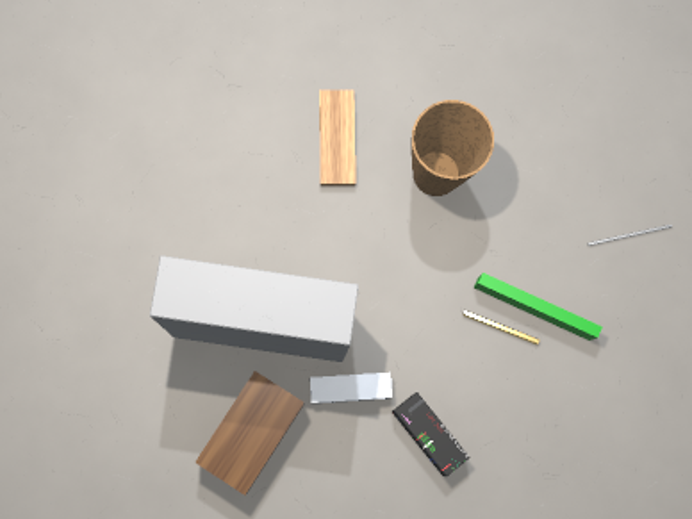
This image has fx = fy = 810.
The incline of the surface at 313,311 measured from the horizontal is 0°.
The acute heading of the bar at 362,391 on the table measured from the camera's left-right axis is 4°.
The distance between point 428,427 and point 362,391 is 2.5 inches.
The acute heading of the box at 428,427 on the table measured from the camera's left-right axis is 51°.
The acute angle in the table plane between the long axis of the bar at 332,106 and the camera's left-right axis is 89°.
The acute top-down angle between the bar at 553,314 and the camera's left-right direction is 25°.
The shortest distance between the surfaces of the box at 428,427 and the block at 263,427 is 3.0 inches.
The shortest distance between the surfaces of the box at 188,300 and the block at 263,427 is 0.8 inches.
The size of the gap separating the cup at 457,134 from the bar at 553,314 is 3.0 inches.
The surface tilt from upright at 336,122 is 90°.
